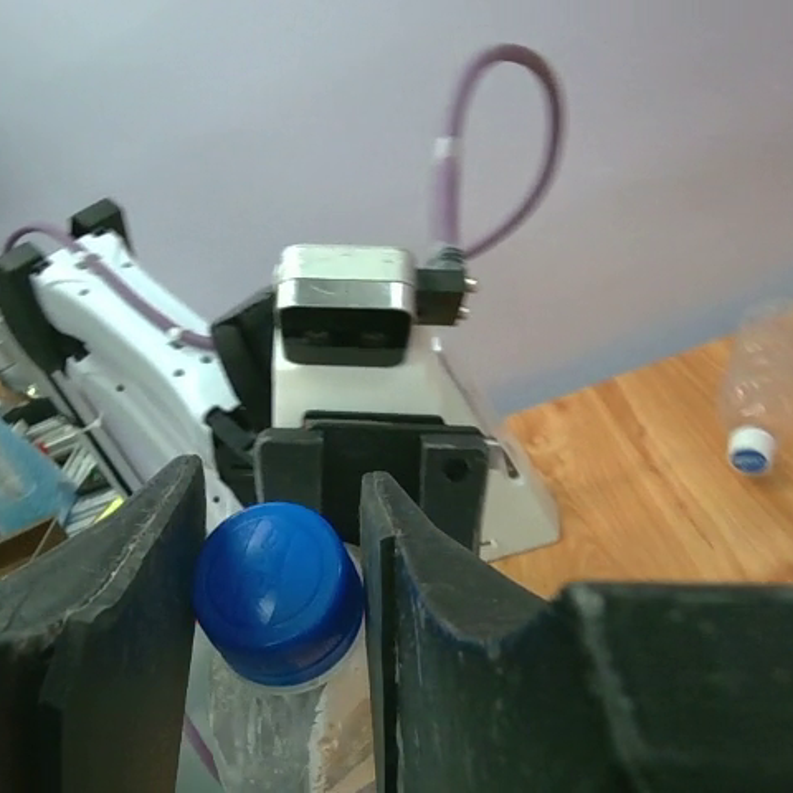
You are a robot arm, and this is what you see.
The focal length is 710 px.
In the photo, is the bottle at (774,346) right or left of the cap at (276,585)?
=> right
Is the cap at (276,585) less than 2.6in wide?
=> Yes
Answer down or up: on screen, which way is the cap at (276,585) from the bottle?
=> down
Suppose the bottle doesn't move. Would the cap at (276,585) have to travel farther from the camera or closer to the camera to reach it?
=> farther
